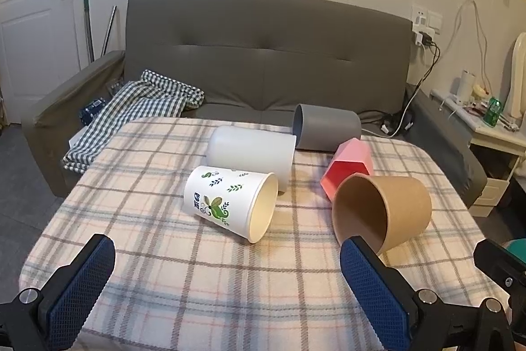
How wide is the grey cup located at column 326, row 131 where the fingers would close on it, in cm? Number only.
6.9
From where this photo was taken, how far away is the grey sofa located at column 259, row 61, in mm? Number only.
964
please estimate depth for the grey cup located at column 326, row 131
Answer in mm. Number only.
391
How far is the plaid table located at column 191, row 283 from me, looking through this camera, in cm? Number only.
23.1
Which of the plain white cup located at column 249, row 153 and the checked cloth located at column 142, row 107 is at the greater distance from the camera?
checked cloth
